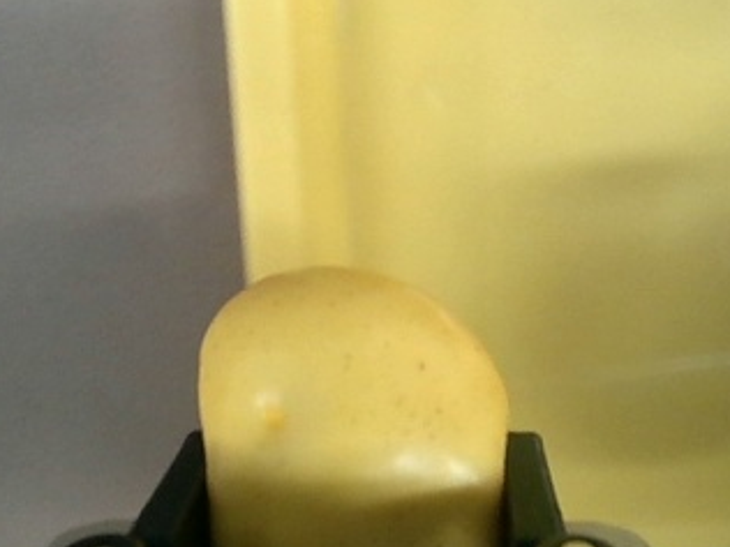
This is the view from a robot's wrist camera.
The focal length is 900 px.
camera distance point <8, 391> minus point <301, 261> (cm): 3.7
straight-line distance point <567, 153> to point <301, 261> (cm): 7.9
point <567, 153> camera depth (cm): 24.6
